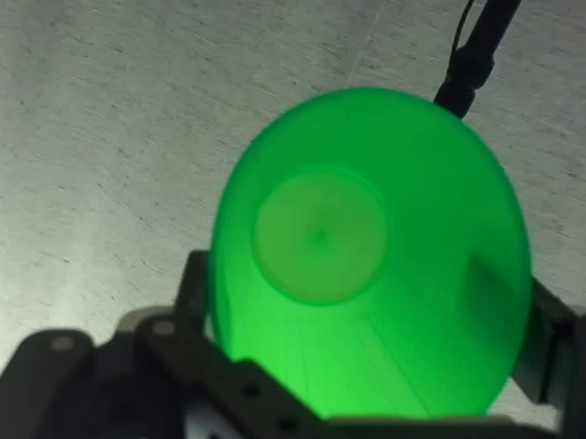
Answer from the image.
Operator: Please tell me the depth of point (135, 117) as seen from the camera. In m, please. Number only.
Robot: 1.166
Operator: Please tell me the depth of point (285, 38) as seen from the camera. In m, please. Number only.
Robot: 1.023
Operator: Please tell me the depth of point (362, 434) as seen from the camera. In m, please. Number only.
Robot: 0.096
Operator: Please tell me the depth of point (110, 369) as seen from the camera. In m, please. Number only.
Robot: 0.112
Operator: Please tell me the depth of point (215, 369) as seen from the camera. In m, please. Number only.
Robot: 0.099
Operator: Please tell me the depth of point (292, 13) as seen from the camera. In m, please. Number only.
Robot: 1.012
